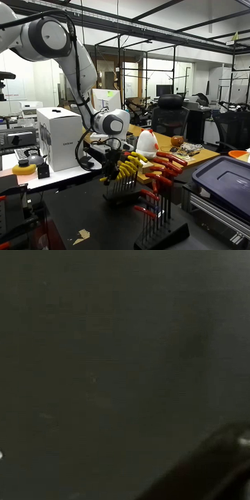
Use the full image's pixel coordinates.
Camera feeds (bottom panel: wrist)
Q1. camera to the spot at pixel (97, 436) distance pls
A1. roughly 29.2 cm

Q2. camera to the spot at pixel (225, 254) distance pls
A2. roughly 26.9 cm

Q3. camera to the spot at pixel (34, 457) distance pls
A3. roughly 30.1 cm

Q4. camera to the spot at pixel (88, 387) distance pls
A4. roughly 29.2 cm

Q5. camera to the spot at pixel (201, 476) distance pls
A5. roughly 11.2 cm

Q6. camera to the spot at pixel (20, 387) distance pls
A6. roughly 30.1 cm

